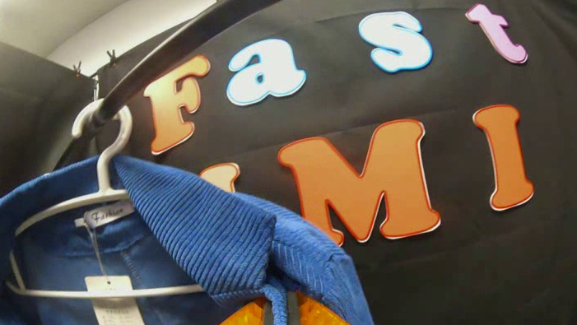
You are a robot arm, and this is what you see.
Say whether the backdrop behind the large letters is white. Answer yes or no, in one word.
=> No
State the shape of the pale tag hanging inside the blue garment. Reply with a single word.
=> Rectangular
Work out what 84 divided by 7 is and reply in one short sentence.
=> 84 divided by 7 is 12.
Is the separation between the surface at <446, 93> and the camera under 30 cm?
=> nope
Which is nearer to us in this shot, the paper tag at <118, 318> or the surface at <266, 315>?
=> I'd say the surface at <266, 315>.
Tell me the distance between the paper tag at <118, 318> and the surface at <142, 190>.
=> Estimated: 14.4 cm.
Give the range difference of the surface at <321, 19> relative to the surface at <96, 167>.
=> 55.9 cm behind.
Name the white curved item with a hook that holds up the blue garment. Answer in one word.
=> Hanger
